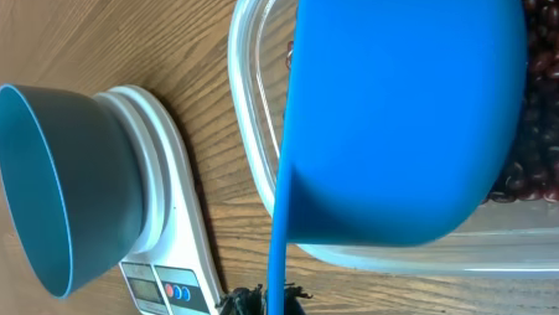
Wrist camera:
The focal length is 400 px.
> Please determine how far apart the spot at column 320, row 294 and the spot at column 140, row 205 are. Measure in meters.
I'd say 0.147 m.
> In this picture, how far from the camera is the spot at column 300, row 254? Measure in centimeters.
The camera is 25.9 cm from the spot at column 300, row 254.
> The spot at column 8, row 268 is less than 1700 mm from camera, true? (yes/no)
yes
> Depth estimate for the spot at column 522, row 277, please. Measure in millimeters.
108 mm or so.
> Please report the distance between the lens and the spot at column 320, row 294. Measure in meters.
It's about 0.254 m away.
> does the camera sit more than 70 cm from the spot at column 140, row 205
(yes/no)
no
